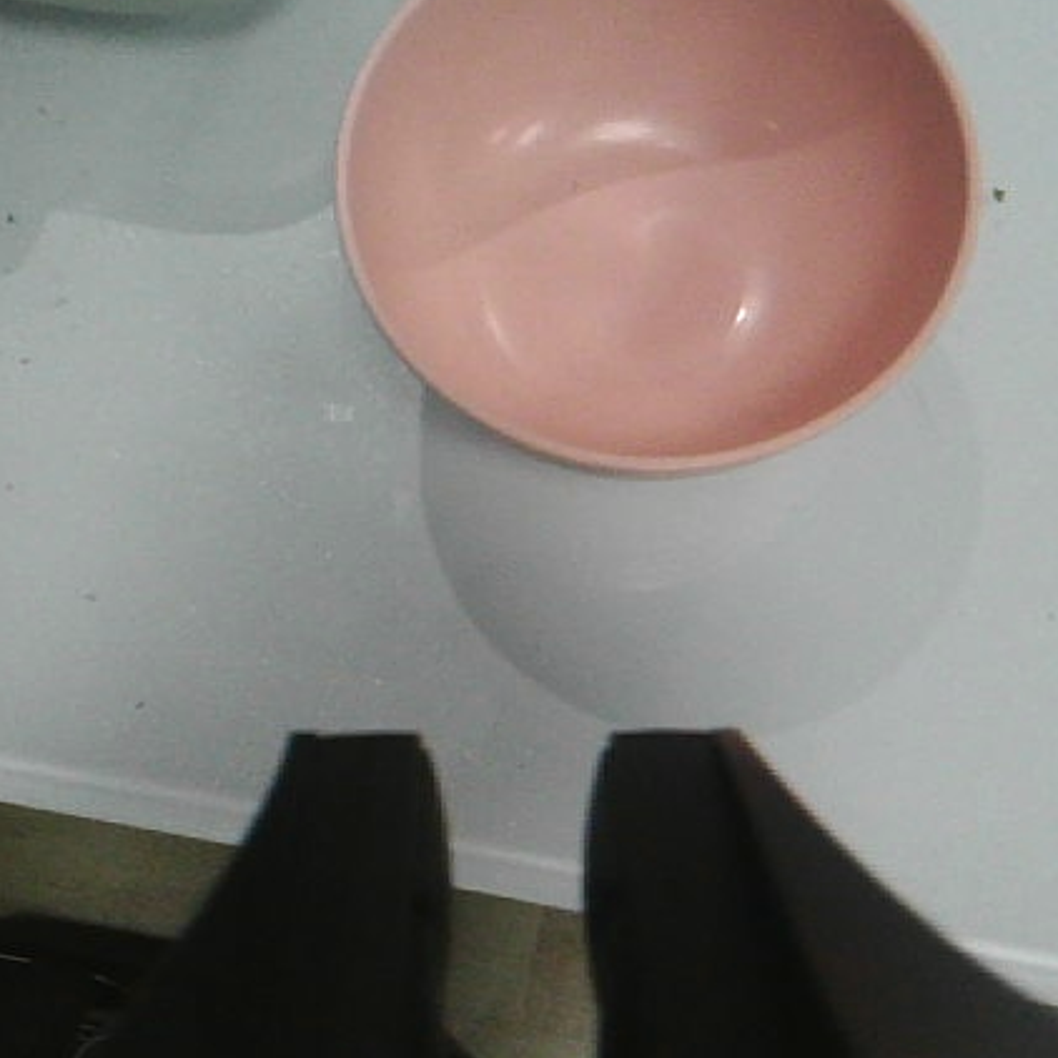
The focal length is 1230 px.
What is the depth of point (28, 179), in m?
0.34
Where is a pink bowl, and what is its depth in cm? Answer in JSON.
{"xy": [660, 194], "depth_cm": 31.4}
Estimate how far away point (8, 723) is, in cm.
29.2
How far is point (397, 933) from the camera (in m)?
0.08
